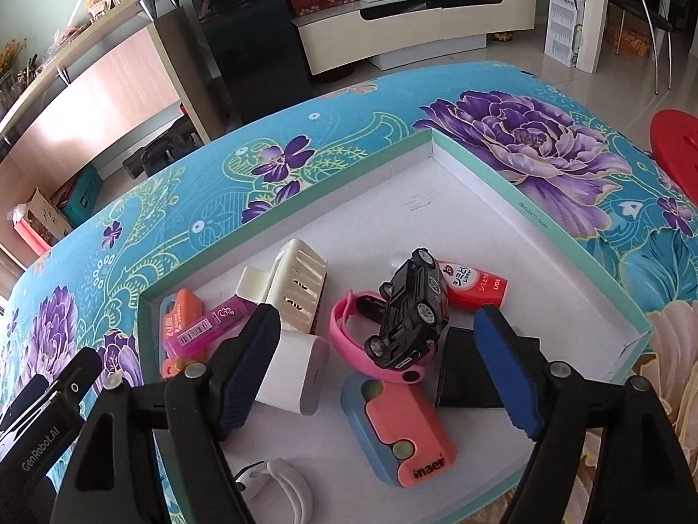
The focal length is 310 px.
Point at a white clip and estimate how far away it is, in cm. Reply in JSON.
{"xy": [296, 284], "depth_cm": 16.8}
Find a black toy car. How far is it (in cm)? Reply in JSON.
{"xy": [411, 314], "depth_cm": 12.2}
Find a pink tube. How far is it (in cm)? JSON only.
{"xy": [211, 324], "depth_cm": 17.7}
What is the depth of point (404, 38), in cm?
116.7
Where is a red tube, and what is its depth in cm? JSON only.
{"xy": [472, 284], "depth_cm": 16.8}
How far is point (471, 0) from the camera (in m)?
1.13
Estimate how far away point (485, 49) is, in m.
1.39
